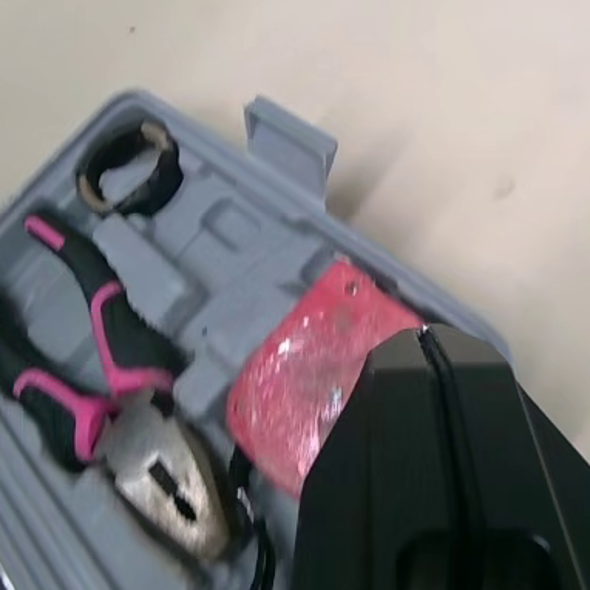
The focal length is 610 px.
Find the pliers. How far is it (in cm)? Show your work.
Position in the image: (121, 430)
Opposite edges: (47, 447), (173, 345)
Size in the image = sqrt((173 - 47)^2 + (447 - 345)^2) = 162 px
True size ≈ 5.2 cm
Distance = focal length * true size / size in the image = 610 * 5.2 / 162 = 19.6 cm
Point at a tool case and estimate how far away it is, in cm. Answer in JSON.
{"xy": [76, 581], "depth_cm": 17.3}
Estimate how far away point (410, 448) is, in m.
0.064
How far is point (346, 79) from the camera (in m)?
0.236
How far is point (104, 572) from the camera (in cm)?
17.2
